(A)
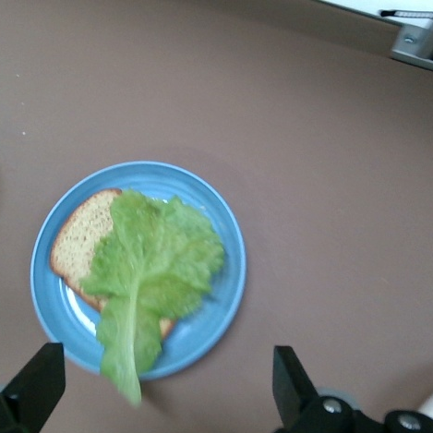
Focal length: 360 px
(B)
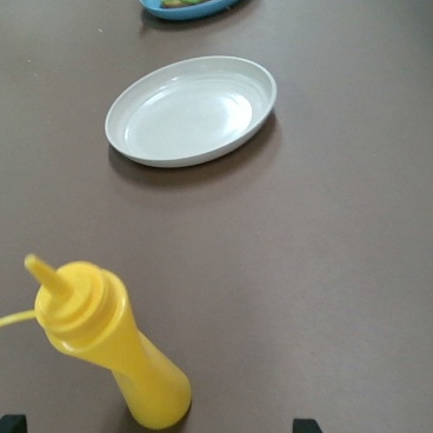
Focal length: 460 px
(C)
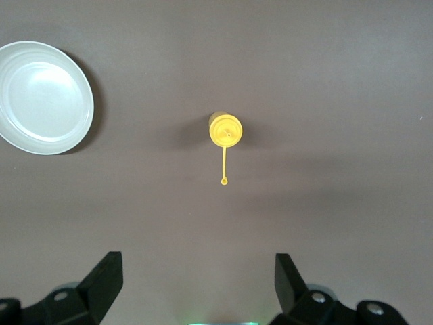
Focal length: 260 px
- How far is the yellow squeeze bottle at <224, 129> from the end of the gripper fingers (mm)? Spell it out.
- two hundred thirty-three millimetres
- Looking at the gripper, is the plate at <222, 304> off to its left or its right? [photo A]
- right
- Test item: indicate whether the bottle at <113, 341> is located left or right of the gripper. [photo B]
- left
